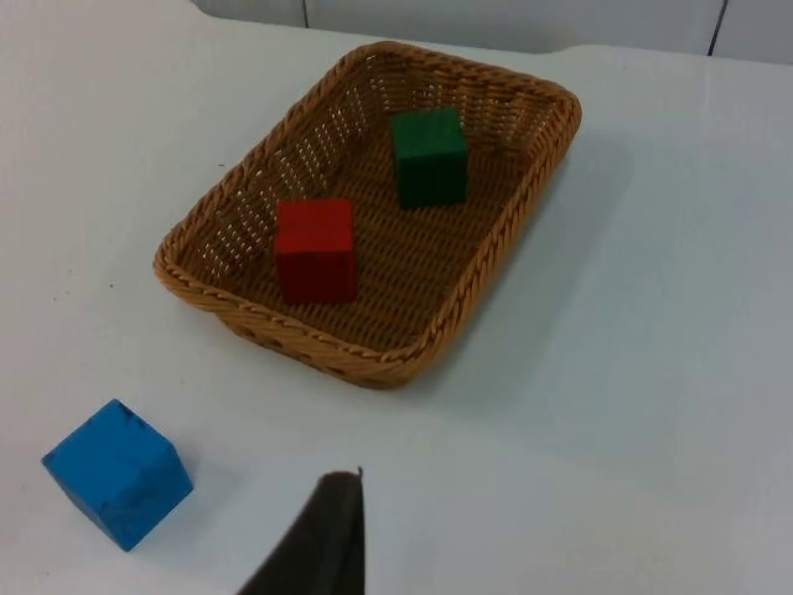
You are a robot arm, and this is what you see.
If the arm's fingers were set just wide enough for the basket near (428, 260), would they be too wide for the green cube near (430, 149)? Yes
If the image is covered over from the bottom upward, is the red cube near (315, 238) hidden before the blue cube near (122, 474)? No
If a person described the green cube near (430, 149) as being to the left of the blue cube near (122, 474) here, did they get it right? No
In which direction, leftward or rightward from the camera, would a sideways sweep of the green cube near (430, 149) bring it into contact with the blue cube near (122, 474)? Leftward
